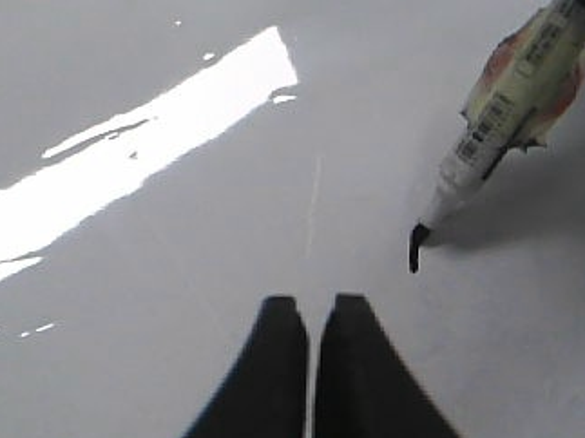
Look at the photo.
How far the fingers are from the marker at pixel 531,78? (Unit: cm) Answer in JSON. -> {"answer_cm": 14.7}
